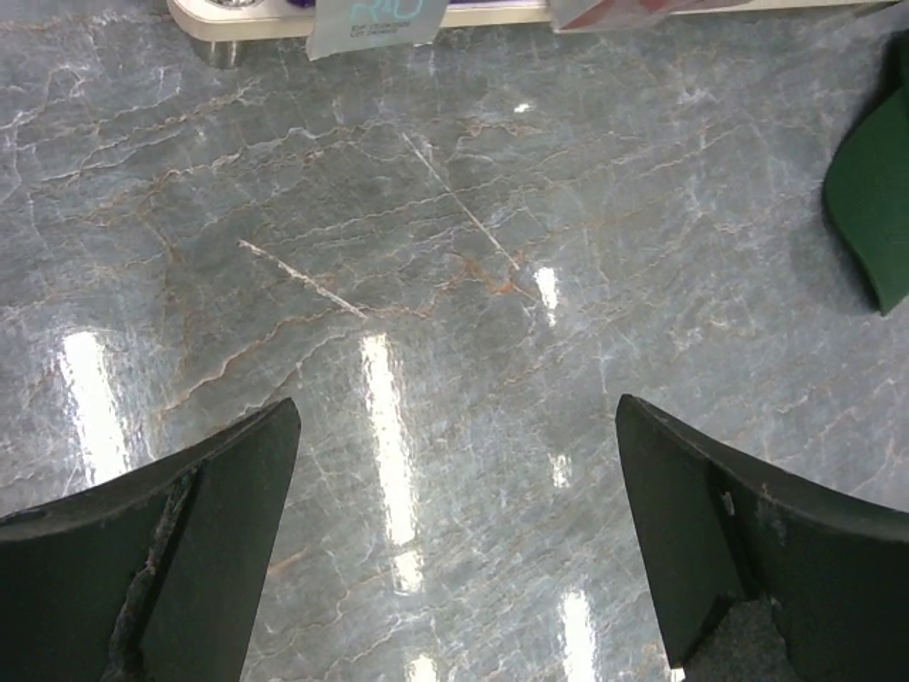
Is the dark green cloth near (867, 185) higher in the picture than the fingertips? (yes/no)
Yes.
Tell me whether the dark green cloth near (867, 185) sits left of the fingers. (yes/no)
no
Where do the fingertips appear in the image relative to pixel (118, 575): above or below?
The fingertips appear above pixel (118, 575) in the image.
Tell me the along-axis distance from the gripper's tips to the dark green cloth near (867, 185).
26.7 centimetres in the pointing direction.
